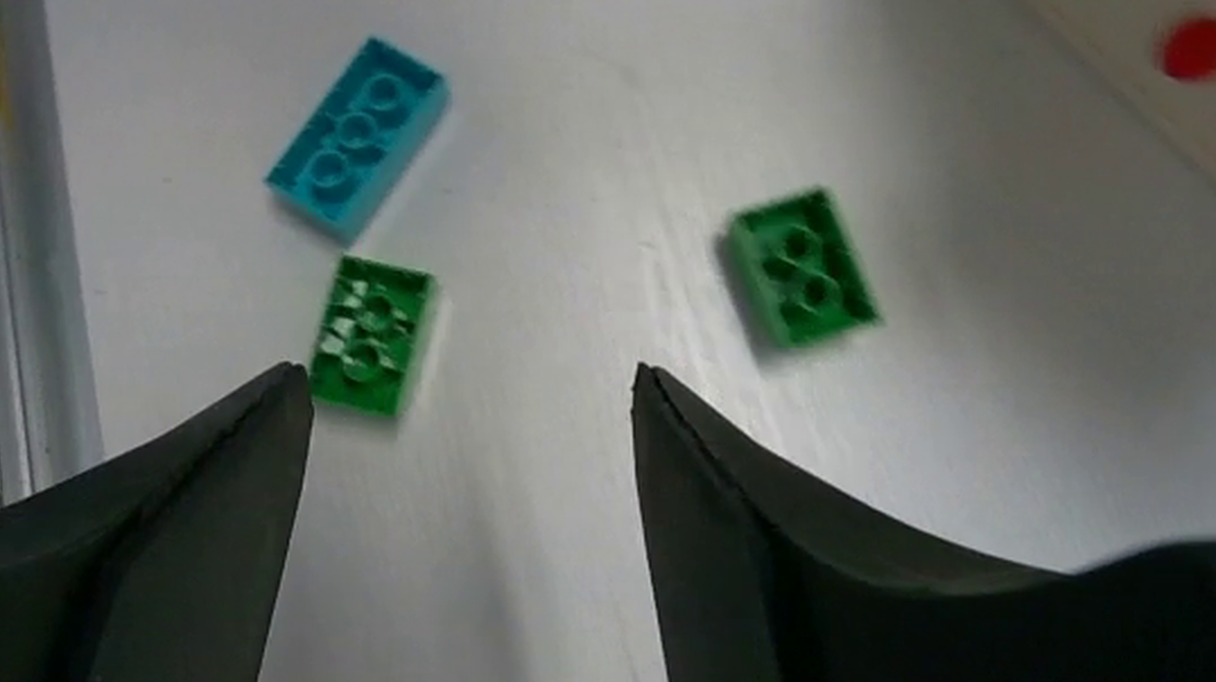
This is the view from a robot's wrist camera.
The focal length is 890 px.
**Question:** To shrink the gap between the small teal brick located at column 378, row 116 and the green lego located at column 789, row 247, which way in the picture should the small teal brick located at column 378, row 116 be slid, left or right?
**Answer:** right

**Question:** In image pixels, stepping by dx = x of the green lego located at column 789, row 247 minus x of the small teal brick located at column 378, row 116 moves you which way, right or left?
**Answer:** right

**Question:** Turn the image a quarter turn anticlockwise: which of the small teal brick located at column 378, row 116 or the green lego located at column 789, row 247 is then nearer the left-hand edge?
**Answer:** the small teal brick

